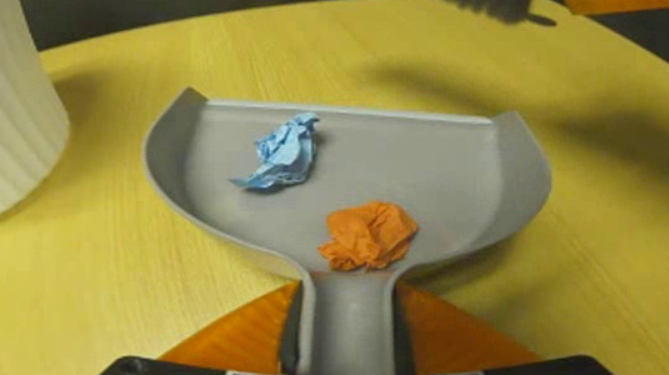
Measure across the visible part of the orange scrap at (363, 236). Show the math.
Real span: about 4.1 cm
Opposite edges: (327, 239), (417, 232)
Span in the image = sqrt((417 - 327)^2 + (239 - 232)^2) = 90 px
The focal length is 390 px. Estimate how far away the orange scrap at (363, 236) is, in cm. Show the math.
Depth = focal length * real span / span in the image = 390 * 4.1 / 90 = 17.8 cm
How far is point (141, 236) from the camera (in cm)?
18.8
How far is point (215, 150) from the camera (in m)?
0.224
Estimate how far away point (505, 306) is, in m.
0.157
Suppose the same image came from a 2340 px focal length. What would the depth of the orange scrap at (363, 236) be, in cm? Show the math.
Depth = focal length * real span / span in the image = 2340 * 4.1 / 90 = 106.6 cm
